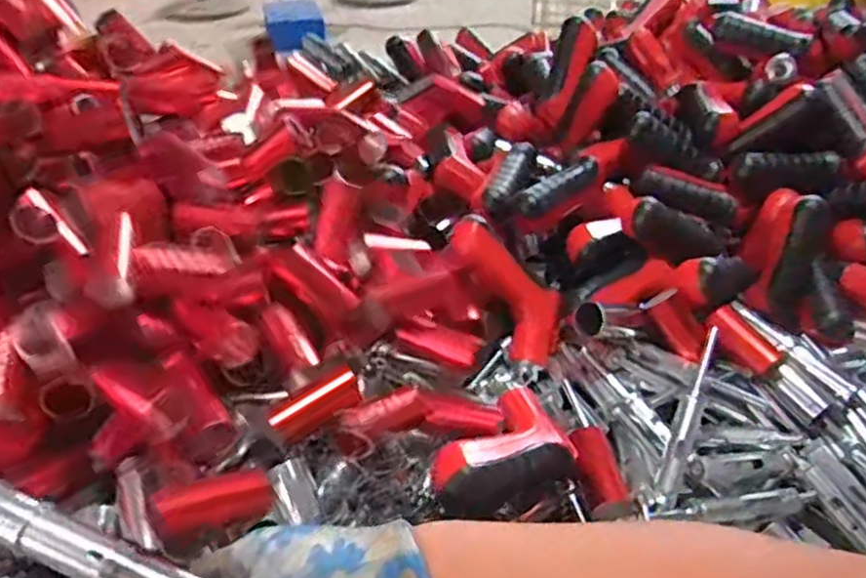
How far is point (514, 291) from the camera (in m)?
0.57
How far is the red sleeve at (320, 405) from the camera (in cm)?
46.0
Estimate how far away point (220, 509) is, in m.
0.38
